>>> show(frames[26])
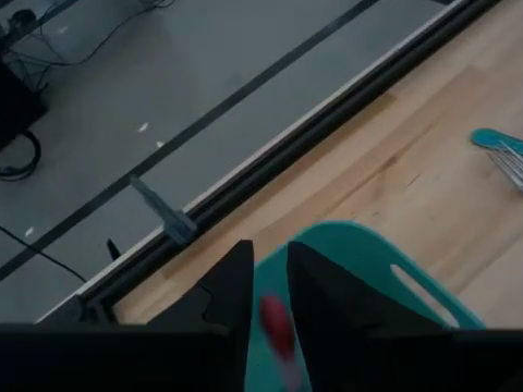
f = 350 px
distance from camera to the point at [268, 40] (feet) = 6.2
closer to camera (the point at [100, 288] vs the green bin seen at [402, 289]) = green bin seen at [402, 289]
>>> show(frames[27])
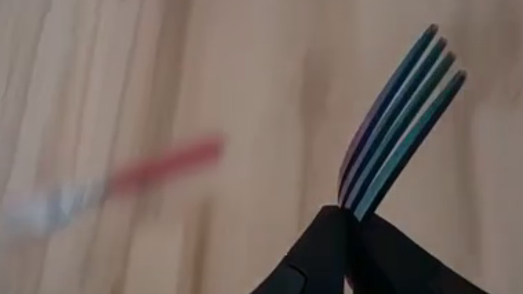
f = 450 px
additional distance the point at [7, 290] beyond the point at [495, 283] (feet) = 0.2
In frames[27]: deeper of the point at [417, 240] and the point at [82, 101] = point at [82, 101]
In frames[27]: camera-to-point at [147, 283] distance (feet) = 1.2
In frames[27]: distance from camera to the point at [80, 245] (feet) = 1.2
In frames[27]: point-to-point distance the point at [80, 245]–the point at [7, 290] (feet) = 0.2
